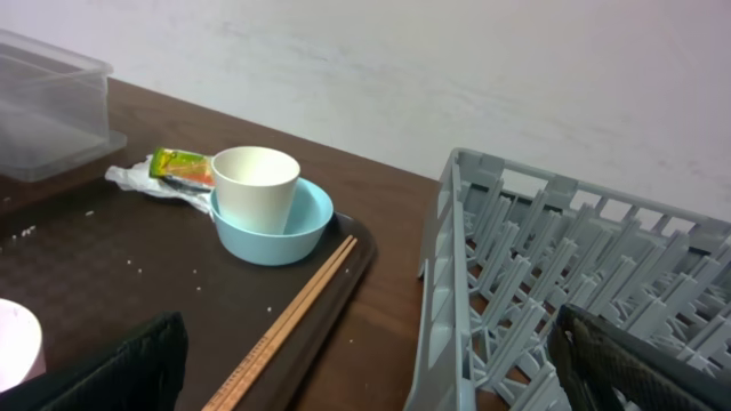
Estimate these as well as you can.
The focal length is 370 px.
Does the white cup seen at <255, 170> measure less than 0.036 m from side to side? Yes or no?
No.

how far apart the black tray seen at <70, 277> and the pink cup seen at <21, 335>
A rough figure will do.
0.15 m.

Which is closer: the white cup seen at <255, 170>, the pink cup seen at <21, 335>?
The pink cup.

